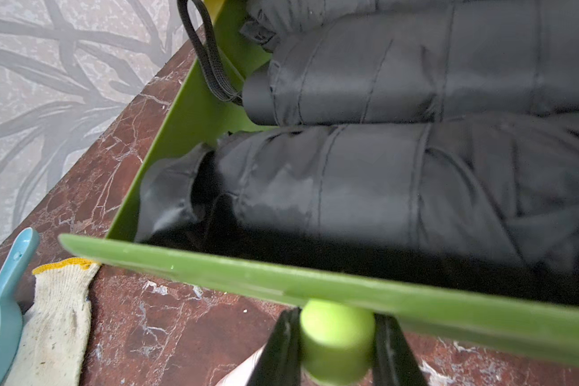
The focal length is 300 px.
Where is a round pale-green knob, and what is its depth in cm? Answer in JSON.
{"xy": [336, 349], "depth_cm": 7.5}
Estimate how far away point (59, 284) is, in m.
0.358
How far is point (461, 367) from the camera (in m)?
0.216
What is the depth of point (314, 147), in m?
0.096
